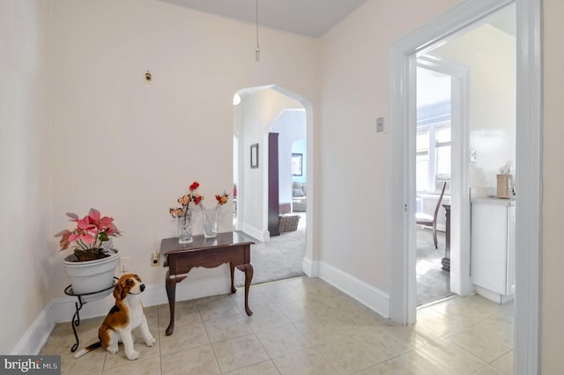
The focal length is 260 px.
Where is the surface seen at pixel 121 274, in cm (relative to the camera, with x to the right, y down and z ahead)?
(-138, 75, 227)

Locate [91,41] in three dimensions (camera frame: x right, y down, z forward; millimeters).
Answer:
(-1549, -1187, 2139)

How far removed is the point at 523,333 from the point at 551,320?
0.46 feet

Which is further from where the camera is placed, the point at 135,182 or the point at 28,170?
the point at 135,182

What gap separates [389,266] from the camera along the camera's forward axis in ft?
6.98

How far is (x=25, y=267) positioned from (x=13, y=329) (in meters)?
0.36

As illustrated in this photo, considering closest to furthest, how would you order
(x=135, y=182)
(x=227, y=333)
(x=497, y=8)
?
1. (x=497, y=8)
2. (x=227, y=333)
3. (x=135, y=182)

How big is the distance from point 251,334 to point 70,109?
223 cm

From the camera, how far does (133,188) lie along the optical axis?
228cm

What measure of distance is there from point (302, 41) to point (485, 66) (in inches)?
74.5

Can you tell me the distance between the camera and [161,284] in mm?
2369

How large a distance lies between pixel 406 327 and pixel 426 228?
4000 mm

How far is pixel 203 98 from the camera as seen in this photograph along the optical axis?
8.20ft

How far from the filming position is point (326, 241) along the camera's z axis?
2.93 m

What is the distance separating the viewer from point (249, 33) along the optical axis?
2.68 m

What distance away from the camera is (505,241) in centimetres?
233

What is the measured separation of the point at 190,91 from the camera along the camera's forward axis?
2.45m

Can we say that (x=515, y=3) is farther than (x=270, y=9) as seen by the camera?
No

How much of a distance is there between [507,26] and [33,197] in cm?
433

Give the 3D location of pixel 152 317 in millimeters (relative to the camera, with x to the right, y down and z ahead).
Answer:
(-1050, 1053, 2143)

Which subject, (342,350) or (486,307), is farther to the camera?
(486,307)

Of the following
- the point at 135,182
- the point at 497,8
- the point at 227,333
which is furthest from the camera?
the point at 135,182

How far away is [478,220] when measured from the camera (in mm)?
2537
